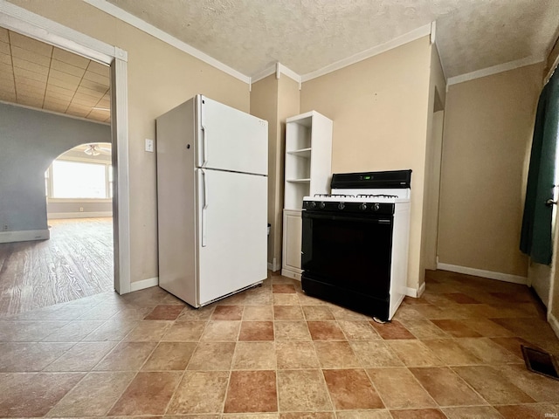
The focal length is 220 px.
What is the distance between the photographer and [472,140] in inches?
111

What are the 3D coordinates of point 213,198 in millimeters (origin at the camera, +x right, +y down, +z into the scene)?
(-543, -90, 1833)

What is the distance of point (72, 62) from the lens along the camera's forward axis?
9.13ft

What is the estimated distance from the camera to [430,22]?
6.61 ft

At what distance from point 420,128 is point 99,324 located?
3153 mm

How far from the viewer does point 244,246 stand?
2.12 m

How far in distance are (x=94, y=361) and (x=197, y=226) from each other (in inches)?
38.2

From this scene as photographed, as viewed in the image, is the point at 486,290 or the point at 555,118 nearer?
the point at 555,118

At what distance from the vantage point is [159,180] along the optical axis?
7.29ft

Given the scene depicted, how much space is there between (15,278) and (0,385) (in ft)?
6.89

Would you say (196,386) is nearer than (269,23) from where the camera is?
Yes

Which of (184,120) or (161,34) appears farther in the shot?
(161,34)

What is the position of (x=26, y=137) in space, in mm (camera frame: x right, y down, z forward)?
(-4931, -1405, 4344)

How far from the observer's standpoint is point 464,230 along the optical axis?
2.90 metres

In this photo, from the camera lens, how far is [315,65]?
276 cm

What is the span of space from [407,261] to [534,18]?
93.1 inches

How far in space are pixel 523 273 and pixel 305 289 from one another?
2.60 metres

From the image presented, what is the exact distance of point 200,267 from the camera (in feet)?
5.84

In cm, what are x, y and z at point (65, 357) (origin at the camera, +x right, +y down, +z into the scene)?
(-123, 85, 129)

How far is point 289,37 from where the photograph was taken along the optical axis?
2.30 metres

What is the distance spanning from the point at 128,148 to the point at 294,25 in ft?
6.46

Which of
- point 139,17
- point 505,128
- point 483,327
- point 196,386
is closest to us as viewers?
point 196,386

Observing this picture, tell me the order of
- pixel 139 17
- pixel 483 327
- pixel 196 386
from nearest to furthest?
pixel 196 386
pixel 483 327
pixel 139 17
